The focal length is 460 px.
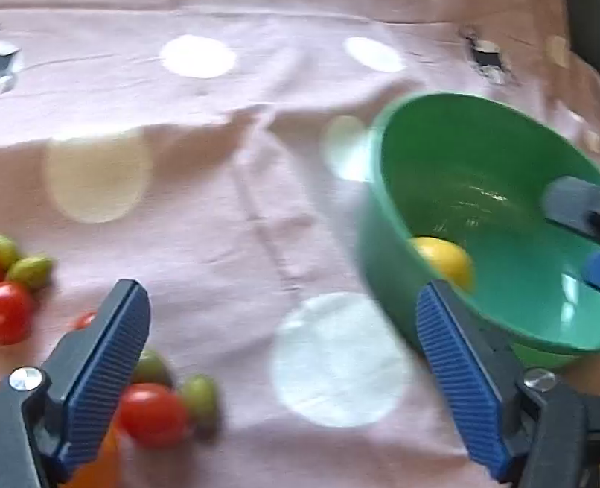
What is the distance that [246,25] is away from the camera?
1.431ft

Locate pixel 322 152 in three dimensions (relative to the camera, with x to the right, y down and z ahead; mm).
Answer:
(17, -66, 324)

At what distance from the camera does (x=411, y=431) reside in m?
0.19

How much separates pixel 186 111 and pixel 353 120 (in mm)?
133

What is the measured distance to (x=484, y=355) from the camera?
87mm

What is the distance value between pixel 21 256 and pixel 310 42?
0.35 metres

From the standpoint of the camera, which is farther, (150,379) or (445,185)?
(445,185)

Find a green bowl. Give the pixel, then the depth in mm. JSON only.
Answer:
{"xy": [380, 256], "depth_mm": 233}

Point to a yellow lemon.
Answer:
(444, 260)

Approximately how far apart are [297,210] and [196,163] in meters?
0.07

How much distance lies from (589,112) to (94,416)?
28.40 inches

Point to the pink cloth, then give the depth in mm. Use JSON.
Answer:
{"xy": [138, 2], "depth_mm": 401}

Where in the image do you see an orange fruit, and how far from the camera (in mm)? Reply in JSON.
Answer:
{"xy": [94, 484], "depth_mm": 141}

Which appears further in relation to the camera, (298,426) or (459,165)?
(459,165)

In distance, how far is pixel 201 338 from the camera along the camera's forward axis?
0.745 ft

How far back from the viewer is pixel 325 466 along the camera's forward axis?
194mm

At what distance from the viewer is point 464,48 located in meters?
0.54

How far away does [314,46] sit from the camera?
0.44 meters

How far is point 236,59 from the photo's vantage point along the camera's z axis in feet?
1.29

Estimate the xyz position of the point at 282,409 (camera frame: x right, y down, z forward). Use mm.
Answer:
(-8, 80, 209)

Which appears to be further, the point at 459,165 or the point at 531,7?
the point at 531,7
